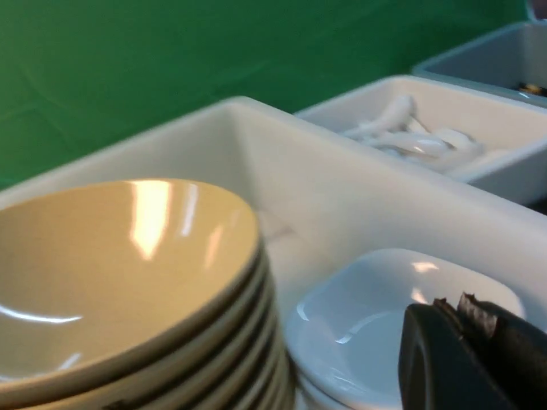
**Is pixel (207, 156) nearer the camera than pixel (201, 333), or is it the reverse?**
pixel (201, 333)

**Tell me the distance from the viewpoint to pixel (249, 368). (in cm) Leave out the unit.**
25.1

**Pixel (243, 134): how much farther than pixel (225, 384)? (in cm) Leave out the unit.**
40.5

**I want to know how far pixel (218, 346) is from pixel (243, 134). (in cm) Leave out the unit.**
43.7

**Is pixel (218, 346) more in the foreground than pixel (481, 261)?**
yes

